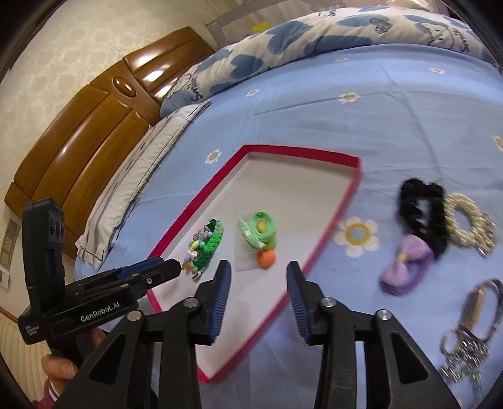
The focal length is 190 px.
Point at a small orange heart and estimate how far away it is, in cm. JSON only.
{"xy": [266, 260], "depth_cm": 19.7}
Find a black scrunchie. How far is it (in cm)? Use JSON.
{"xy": [421, 211], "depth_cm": 13.1}
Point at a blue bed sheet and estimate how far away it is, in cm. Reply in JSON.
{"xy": [362, 126], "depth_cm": 25.0}
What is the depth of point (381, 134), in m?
0.223
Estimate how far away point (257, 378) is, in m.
0.133
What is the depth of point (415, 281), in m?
0.114
